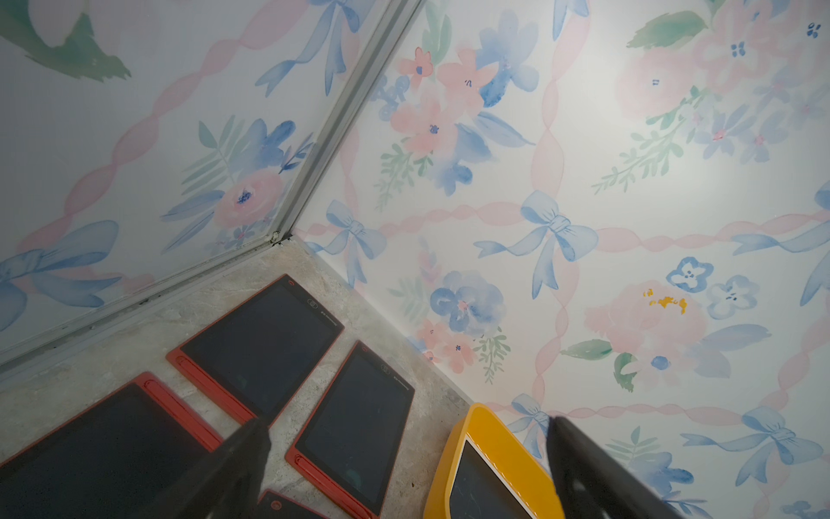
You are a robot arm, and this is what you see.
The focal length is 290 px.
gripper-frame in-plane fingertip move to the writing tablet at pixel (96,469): left 27.0 cm and down 17.2 cm
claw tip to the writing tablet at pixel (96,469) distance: 33.1 cm
